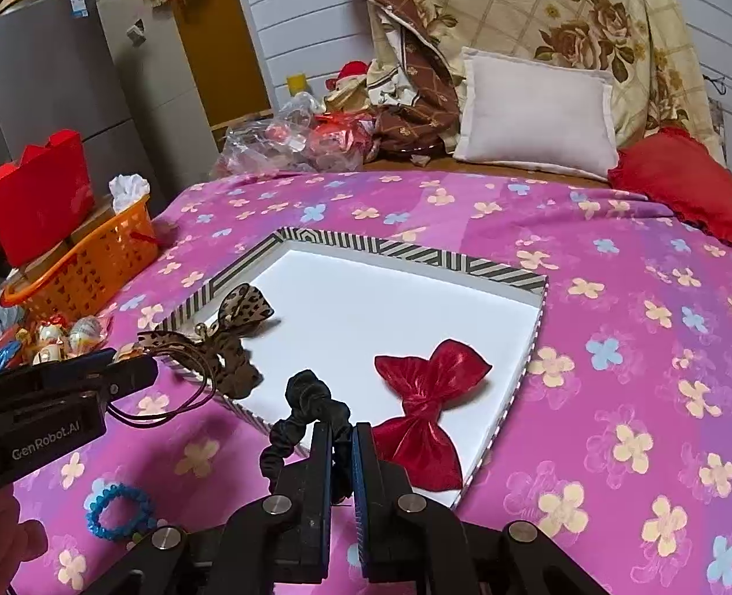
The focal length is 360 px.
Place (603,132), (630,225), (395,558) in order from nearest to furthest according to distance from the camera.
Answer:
(395,558)
(630,225)
(603,132)

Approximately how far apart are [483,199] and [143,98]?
1680 mm

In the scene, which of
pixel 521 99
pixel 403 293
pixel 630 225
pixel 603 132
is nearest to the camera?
pixel 403 293

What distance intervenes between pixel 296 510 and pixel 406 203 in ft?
1.732

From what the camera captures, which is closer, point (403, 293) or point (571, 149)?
point (403, 293)

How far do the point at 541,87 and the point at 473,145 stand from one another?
10.39 inches

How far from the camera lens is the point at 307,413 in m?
0.139

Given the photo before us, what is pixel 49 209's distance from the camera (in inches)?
15.13

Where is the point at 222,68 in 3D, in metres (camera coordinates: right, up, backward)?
(-0.522, 0.921, -1.109)

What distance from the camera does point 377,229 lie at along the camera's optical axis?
1.612 ft

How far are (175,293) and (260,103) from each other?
103.2 cm

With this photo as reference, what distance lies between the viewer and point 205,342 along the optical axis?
1.034 ft

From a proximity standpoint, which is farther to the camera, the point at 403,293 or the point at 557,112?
the point at 557,112

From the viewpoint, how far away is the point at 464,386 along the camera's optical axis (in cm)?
23.1

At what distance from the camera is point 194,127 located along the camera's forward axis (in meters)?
1.324

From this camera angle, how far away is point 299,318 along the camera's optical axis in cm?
35.3

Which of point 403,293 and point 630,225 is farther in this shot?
point 630,225

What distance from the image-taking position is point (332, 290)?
0.382 metres

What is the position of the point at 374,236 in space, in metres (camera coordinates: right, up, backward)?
(0.013, 0.083, -0.480)

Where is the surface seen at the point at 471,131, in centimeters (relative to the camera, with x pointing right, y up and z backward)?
(26.5, 41.5, -79.3)

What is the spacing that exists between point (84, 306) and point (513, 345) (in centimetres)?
59.7

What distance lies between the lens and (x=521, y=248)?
40.4 centimetres

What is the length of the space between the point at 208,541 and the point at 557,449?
0.224 metres
